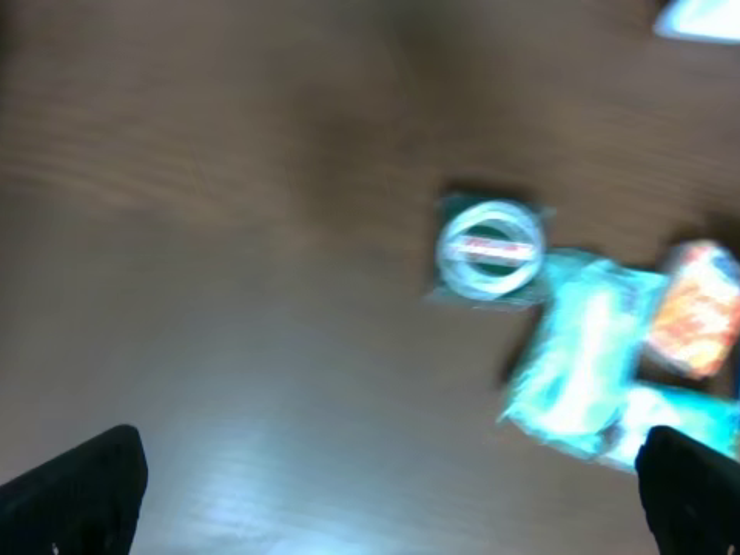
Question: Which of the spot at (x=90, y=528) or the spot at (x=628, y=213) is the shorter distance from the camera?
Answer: The spot at (x=90, y=528).

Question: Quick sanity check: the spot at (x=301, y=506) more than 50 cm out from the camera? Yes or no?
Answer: No.

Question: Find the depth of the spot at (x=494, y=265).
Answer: Approximately 30.3 cm.

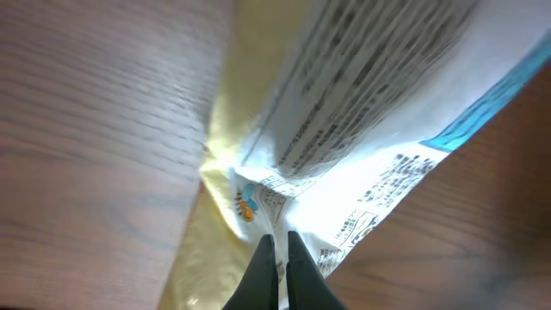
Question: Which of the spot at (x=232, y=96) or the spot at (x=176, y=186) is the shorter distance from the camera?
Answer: The spot at (x=232, y=96).

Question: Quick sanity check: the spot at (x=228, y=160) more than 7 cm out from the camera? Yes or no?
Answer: Yes.

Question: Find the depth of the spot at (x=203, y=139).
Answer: Approximately 15.8 cm.

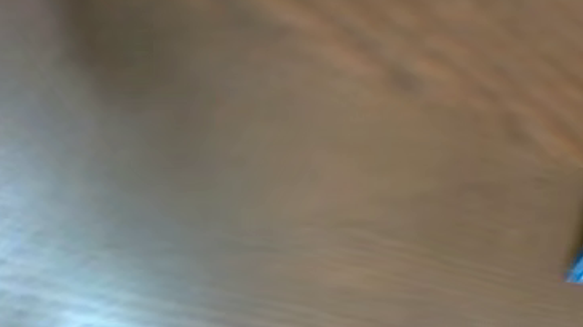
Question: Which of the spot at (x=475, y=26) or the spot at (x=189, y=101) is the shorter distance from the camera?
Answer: The spot at (x=189, y=101).

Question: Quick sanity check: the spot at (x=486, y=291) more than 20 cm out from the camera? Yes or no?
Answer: Yes.

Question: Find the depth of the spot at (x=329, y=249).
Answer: Approximately 26.9 cm.

